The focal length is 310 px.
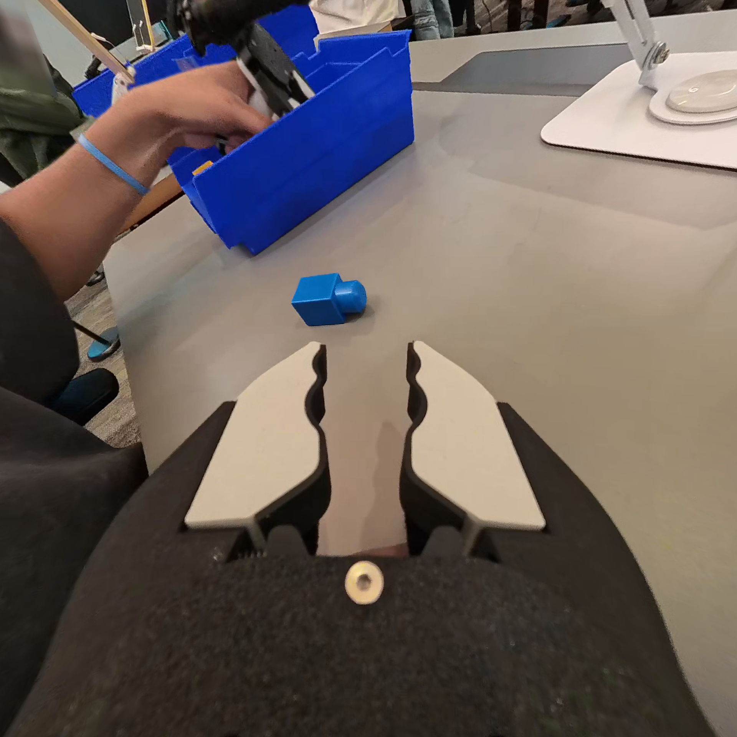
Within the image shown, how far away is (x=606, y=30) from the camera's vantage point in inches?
16.00

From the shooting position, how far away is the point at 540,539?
0.059m

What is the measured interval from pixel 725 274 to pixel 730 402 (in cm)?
9.1

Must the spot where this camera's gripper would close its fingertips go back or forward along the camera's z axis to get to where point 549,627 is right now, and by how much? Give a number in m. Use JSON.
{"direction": "back", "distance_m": 0.099}

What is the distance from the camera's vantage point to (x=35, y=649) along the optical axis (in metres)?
0.153

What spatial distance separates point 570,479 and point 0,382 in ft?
1.385

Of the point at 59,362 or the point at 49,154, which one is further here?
the point at 49,154

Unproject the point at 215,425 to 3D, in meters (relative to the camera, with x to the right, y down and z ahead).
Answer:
(-0.041, 0.015, 0.084)

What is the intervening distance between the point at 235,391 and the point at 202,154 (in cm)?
39.7

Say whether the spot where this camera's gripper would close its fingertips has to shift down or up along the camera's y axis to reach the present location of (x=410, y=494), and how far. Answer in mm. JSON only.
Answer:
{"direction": "down", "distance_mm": 39}

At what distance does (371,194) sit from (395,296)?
7.26 inches

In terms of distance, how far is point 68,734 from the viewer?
0.036 metres

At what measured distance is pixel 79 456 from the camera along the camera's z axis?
0.250m

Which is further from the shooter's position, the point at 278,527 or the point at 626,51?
the point at 626,51

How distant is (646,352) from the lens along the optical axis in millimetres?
182

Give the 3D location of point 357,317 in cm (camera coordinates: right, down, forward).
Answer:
(-0.9, -4.5, 27.4)

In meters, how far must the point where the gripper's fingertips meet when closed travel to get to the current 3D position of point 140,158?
0.373

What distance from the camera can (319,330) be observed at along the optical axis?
0.280m

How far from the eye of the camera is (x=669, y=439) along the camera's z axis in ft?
0.513

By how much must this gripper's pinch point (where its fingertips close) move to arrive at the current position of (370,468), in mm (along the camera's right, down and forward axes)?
(2, 74, 54)

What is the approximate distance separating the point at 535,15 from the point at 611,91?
2.863 m

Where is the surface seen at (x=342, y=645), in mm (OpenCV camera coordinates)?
(-4, 38, 43)

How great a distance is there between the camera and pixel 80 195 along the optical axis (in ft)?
1.054

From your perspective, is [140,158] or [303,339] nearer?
[303,339]

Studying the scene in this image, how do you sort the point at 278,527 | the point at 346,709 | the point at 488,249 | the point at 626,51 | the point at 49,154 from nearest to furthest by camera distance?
the point at 346,709, the point at 278,527, the point at 488,249, the point at 626,51, the point at 49,154

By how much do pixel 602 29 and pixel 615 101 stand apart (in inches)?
8.47

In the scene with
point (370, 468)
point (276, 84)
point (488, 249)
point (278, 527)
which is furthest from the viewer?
point (276, 84)
